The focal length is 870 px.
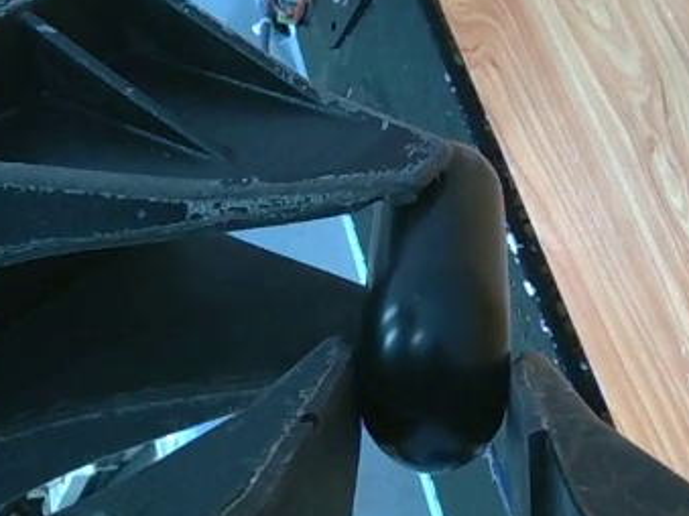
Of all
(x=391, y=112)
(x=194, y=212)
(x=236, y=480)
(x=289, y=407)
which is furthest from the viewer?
(x=391, y=112)

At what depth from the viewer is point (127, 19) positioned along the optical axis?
17.8 cm

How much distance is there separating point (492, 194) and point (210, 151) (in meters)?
0.049

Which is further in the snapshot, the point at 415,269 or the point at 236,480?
the point at 415,269

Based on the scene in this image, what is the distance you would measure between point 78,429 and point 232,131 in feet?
0.207

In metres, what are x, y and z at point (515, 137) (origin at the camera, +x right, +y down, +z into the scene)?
(0.077, -0.054, 0.383)

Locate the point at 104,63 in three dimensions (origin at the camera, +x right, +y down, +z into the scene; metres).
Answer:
(-0.045, -0.037, 0.175)

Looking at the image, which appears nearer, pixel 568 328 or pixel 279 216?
pixel 279 216

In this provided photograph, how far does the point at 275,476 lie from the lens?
91mm

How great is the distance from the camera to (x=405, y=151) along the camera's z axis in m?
0.149

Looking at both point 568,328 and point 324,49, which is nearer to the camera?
point 568,328

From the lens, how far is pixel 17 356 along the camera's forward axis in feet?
0.592

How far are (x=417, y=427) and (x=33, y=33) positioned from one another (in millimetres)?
99

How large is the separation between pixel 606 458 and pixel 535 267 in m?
0.290

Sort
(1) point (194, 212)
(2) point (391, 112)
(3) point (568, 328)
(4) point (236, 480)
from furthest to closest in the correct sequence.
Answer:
(2) point (391, 112)
(3) point (568, 328)
(1) point (194, 212)
(4) point (236, 480)

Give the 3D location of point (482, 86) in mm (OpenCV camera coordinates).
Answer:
(66, -80, 404)

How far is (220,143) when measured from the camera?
154 millimetres

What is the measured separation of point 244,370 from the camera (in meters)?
0.172

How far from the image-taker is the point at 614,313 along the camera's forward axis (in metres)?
0.328

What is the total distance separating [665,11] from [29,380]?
24.5 centimetres

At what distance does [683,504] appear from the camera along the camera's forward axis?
0.249 ft

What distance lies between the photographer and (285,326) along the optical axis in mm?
180
